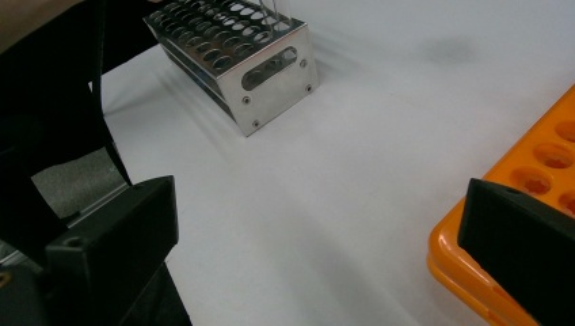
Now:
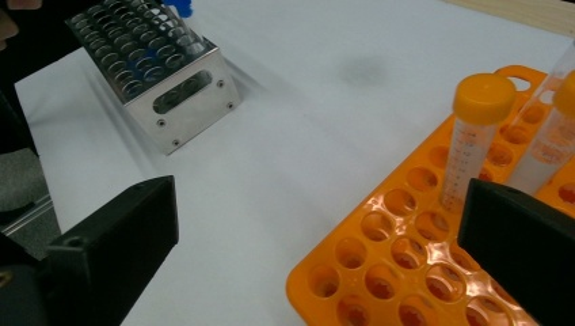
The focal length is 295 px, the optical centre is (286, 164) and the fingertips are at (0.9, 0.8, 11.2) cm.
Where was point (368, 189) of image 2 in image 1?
[487, 162]
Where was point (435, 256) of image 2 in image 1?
out of view
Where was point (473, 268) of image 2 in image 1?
out of view
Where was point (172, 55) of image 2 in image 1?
[259, 32]
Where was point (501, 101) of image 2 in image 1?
out of view
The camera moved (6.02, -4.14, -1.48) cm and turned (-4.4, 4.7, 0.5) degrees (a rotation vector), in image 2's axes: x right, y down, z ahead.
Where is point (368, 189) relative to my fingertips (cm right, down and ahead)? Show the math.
Match in image 1: (487, 162)
Lens distortion: small
With the camera's turn undone = (487, 162) rotated by (4.4, -4.7, -0.5) degrees = (454, 138)
Parallax in x = 454 - 368 = 86 px
Pixels from centre = 454 - 286 = 168 px
Depth = (focal length × move right - pixels from centre × move ahead) / parallax = (295 × 6.02 - 168 × (-1.48)) / 86 = (1775.9 - (-248.64)) / 86 = 2024.54 / 86 = 23.5 cm
Right of the camera = (x - centre x) × depth / focal length = (368 - 286) × 23.5 / 295 = 6.5 cm
Down from the camera = (y - centre y) × depth / focal length = (189 - 164) × 23.5 / 295 = 2.0 cm
Offset = (right, down, depth) - fingertips = (6.5, 2.0, 23.5) - (0.9, 0.8, 11.2) = (5.6, 1.2, 12.3) cm
Would closing now pinch that exact spot? no
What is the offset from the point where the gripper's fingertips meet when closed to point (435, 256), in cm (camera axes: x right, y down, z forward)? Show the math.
Match in image 1: out of view, so can't triangulate
Depth by eye ≈ 16.1 cm
Right of the camera = (x - centre x) × depth / focal length = (435 - 286) × 16.1 / 295 = 8.1 cm
Down from the camera = (y - centre y) × depth / focal length = (256 - 164) × 16.1 / 295 = 5.0 cm
Offset = (right, down, depth) - fingertips = (8.1, 5.0, 16.1) - (0.9, 0.8, 11.2) = (7.2, 4.2, 4.9) cm
Would closing now pinch that exact spot? no
